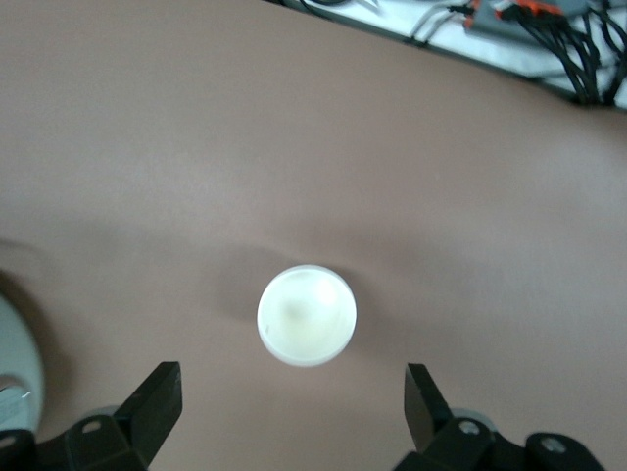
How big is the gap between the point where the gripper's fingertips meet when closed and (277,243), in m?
0.221

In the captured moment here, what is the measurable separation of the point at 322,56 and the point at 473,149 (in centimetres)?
17.6

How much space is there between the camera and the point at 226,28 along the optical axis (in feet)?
1.189

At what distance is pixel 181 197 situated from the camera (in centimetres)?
36.9

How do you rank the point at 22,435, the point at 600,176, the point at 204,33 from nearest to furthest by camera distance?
1. the point at 22,435
2. the point at 204,33
3. the point at 600,176

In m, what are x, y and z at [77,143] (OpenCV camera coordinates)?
(-0.229, -0.092, 0.362)

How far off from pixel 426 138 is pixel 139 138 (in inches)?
11.05

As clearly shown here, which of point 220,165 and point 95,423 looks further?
point 220,165

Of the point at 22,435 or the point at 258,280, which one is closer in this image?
the point at 22,435

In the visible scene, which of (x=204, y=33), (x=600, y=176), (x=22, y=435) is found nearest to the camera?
(x=22, y=435)

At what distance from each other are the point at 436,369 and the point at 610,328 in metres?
0.191

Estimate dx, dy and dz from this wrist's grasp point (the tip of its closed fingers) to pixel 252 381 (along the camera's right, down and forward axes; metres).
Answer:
(-0.055, 0.080, 0.218)

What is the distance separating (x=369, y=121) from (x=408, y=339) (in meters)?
0.222

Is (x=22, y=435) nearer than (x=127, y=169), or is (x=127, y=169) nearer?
(x=22, y=435)

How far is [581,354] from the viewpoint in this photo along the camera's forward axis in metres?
0.396

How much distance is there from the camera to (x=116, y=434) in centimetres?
10.1

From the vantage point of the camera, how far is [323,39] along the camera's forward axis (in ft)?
1.205

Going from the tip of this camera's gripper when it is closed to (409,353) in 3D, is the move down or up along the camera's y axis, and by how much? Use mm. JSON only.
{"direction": "down", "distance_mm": 54}

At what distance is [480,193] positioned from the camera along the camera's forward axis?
1.255ft

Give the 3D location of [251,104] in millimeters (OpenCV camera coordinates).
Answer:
(-63, -131, 367)

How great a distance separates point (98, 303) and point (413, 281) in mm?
314

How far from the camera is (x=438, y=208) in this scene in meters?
0.381

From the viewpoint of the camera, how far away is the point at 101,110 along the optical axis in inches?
14.22

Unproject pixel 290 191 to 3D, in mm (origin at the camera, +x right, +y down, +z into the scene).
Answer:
(-26, -47, 374)

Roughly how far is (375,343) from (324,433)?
0.349ft

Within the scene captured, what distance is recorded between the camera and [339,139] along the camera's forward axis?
1.224ft

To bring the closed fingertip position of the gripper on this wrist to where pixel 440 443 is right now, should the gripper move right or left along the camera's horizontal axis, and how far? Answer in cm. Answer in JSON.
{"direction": "right", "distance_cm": 4.3}
